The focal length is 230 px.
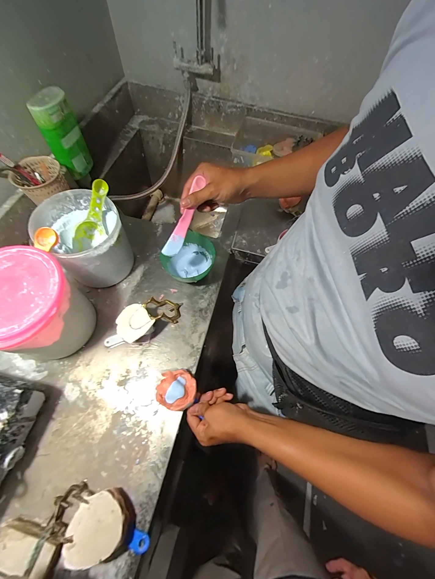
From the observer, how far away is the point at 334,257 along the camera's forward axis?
255mm

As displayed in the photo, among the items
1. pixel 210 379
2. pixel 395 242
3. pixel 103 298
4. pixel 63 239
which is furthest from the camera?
pixel 210 379

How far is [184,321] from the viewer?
0.53 m

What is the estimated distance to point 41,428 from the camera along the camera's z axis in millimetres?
424

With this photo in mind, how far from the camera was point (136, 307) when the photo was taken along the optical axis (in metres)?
0.49

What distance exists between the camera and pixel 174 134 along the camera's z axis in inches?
32.38

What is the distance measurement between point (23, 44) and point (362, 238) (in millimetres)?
826

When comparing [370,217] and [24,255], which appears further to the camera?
[24,255]

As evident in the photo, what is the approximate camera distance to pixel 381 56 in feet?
2.07

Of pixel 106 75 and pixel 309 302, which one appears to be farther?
pixel 106 75

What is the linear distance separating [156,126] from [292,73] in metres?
0.46

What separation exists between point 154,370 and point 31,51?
2.622 ft

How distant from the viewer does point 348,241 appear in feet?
0.76

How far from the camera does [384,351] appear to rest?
7.85 inches

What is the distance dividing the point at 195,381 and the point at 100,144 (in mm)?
787

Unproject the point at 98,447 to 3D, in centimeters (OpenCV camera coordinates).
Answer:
(-21.5, 28.6, 41.7)

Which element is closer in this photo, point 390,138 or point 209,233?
point 390,138

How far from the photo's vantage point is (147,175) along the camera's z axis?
0.96 metres

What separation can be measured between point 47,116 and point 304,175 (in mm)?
548

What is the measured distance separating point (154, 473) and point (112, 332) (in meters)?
0.28

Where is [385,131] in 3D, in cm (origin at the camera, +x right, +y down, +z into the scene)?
(14.2, -13.3, 19.5)

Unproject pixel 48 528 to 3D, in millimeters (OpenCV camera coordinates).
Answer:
(-260, 368, 355)

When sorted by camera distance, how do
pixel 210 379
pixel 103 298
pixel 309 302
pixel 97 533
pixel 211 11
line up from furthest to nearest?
pixel 210 379
pixel 211 11
pixel 103 298
pixel 97 533
pixel 309 302
